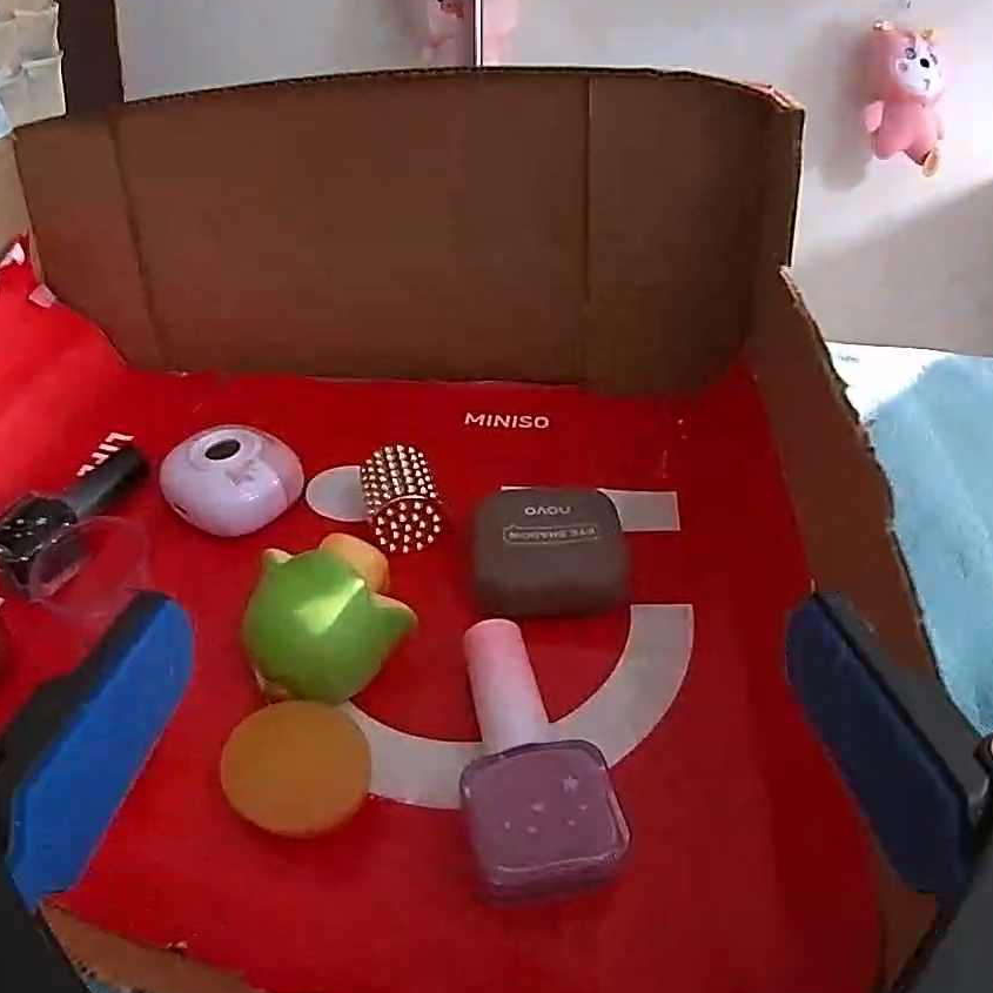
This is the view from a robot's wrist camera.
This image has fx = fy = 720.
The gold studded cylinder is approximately 25 millimetres in width.
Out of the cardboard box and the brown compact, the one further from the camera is the cardboard box.
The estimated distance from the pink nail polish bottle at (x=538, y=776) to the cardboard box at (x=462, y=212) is 209 millimetres.
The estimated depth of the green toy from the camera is 171 millimetres.
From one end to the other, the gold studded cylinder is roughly 37 millimetres.
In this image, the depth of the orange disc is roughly 150 millimetres.
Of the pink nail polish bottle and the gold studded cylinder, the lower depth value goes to the pink nail polish bottle.
